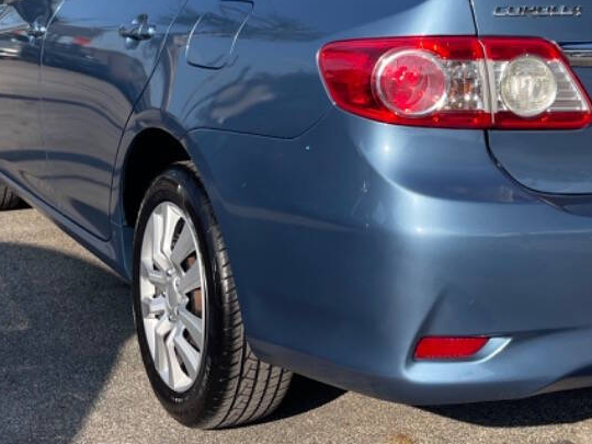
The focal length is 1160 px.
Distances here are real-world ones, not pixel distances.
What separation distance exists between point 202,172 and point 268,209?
1.02 ft

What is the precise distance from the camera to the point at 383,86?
93.9 inches

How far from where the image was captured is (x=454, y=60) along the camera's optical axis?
92.7 inches

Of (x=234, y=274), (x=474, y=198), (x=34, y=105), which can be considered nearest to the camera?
(x=474, y=198)

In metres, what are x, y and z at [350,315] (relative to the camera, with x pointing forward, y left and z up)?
(2.49, -0.12, -0.20)

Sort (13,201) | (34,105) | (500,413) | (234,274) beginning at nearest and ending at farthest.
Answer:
(234,274) < (500,413) < (34,105) < (13,201)

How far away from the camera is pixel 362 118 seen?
2406 mm

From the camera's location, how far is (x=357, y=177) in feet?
7.91

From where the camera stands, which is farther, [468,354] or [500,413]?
[500,413]

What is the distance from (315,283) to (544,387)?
21.1 inches

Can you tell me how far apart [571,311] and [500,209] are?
27cm

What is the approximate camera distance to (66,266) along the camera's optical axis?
15.8 feet

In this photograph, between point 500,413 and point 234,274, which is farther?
point 500,413

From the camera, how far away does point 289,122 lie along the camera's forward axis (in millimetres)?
2577

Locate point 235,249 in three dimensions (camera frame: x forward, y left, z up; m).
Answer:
(2.78, 0.14, -0.06)

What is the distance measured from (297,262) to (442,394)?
43 cm

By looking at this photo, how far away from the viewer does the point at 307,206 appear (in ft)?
8.28

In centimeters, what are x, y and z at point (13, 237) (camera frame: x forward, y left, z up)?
(531, 126, -6)

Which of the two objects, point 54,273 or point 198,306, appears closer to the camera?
point 198,306

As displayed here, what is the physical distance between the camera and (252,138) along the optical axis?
8.85ft

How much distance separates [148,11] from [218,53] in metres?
0.54

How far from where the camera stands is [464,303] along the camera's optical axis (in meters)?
2.38

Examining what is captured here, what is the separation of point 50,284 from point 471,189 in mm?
2581
